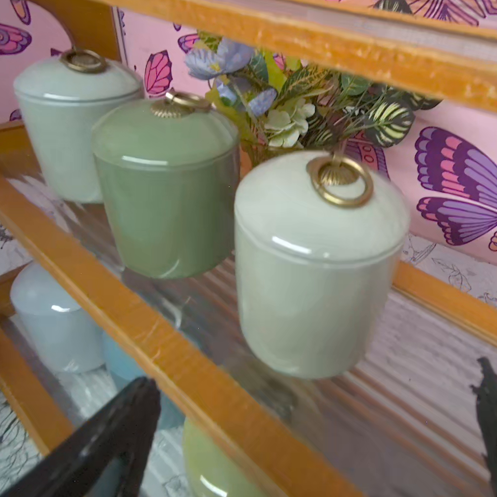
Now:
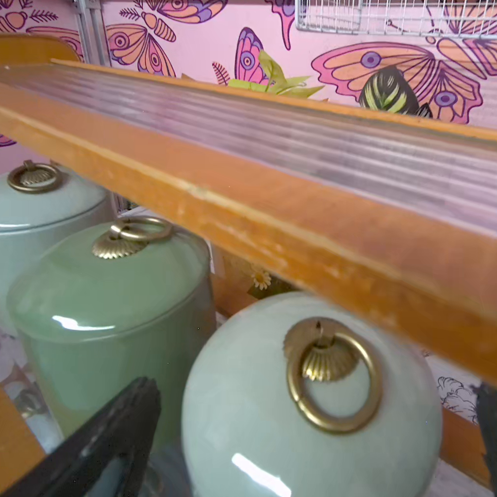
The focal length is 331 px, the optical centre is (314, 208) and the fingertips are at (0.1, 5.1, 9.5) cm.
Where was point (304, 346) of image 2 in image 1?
[321, 164]
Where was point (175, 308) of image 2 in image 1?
[215, 159]
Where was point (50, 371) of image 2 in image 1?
[120, 204]
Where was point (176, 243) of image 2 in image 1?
[211, 117]
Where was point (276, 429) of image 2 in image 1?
[305, 204]
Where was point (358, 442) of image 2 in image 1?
[356, 213]
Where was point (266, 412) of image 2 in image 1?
[296, 199]
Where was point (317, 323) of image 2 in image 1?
[330, 154]
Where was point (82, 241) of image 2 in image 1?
[135, 108]
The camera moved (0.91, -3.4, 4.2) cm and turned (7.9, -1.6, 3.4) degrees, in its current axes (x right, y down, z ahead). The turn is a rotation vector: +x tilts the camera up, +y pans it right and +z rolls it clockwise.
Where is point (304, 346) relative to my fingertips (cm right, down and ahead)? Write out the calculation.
Same point in image 1: (321, 164)
Lens distortion: small, but non-square pixels can throw off triangulation
Estimated depth ≈ 9.2 cm
Right of the camera ≈ -0.3 cm
Down from the camera ≈ 3.6 cm
Offset = (right, down, depth) - fingertips = (-0.3, 3.6, 9.2) - (0.1, 5.1, 9.5) = (-0.4, -1.5, -0.3) cm
If I closed now, would that point be between the fingertips? maybe
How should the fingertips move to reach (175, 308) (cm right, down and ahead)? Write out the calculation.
Same point in image 1: (215, 159)
Lens distortion: small, but non-square pixels can throw off triangulation
Estimated depth ≈ 13.0 cm
Right of the camera ≈ -5.5 cm
Down from the camera ≈ 3.7 cm
Offset = (right, down, depth) - fingertips = (-5.5, 3.7, 13.0) - (0.1, 5.1, 9.5) = (-5.6, -1.4, 3.5) cm
If I closed now, would that point be between the fingertips? no
